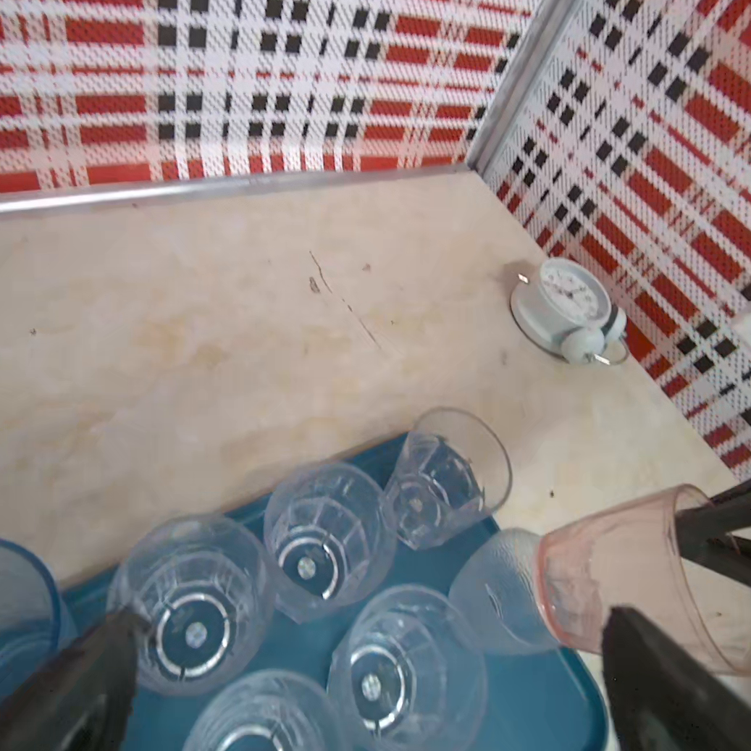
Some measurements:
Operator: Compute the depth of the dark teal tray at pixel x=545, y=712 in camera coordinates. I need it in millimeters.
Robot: Maybe 372 millimeters.
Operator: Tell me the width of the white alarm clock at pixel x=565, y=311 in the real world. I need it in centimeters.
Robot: It's about 11.2 centimeters across.
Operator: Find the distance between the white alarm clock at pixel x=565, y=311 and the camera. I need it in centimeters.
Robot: Maybe 58.2 centimeters.
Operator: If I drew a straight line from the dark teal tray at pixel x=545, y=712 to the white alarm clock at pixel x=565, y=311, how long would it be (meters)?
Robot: 0.384 meters or so.
